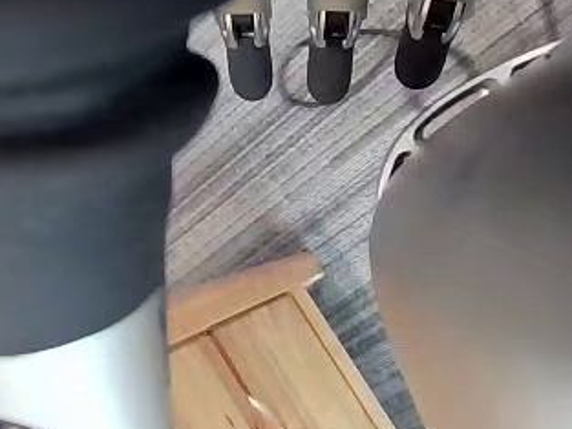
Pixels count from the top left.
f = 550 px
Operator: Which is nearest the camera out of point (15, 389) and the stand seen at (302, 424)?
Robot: point (15, 389)
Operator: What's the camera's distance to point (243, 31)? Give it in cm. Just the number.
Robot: 16.5
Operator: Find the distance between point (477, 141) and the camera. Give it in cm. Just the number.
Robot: 9.3
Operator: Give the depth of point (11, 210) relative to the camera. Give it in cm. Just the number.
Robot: 5.7
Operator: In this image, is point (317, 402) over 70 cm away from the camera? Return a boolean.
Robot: false
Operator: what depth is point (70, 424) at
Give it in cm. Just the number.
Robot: 7.8
